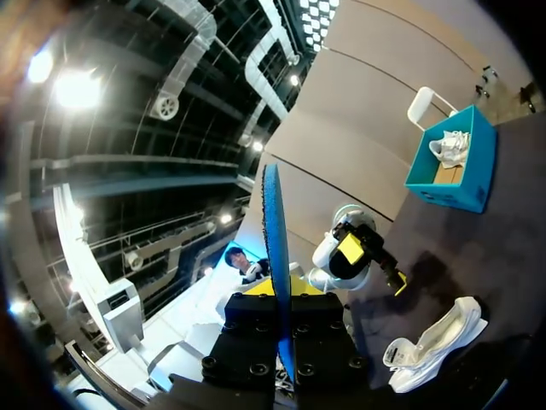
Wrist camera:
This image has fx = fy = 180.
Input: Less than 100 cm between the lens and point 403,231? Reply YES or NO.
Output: YES
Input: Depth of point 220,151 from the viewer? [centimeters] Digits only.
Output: 485.0
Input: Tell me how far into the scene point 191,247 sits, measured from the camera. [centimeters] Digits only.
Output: 482.4
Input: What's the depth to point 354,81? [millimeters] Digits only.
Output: 1417
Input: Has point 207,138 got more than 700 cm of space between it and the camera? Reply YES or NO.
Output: NO
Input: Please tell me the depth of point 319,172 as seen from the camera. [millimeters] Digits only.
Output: 1670
